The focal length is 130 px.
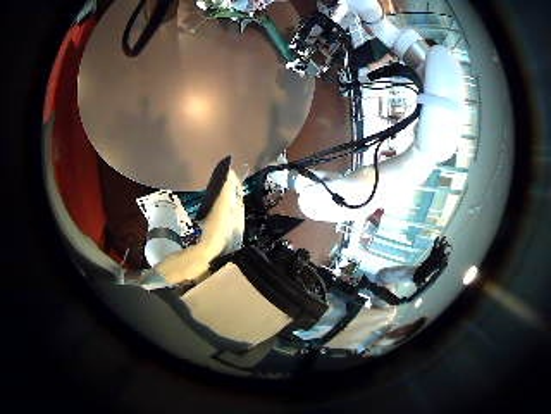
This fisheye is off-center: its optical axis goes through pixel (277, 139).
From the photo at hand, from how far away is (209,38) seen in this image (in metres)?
0.280

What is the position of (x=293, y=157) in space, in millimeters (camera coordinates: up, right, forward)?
(-223, 197, 1591)

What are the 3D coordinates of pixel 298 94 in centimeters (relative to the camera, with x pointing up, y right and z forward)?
(18.8, 8.7, 51.7)

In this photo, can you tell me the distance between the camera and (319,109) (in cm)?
187.8

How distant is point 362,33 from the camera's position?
6.479 ft

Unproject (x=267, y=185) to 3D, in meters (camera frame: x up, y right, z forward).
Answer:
(-0.191, -0.041, 0.527)

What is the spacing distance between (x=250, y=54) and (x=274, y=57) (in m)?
0.100

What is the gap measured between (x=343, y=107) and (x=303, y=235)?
2.528 m

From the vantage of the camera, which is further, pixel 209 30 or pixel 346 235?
pixel 346 235

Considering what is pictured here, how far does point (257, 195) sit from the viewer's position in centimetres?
50.4

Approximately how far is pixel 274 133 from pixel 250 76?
8.09 inches

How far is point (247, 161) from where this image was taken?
1.304ft

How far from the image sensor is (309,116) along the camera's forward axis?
5.663ft

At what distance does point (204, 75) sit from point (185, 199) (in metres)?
0.374

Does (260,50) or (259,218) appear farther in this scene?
(259,218)

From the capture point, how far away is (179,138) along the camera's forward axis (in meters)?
0.272

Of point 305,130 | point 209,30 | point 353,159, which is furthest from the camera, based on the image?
point 353,159

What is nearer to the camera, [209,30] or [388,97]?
[209,30]

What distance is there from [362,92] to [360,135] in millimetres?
981

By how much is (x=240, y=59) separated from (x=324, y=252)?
14.123 ft

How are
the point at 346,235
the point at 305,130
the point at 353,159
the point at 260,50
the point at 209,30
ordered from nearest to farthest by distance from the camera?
the point at 209,30 → the point at 260,50 → the point at 305,130 → the point at 353,159 → the point at 346,235

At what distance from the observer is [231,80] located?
0.342 m

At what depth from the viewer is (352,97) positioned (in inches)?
104.05
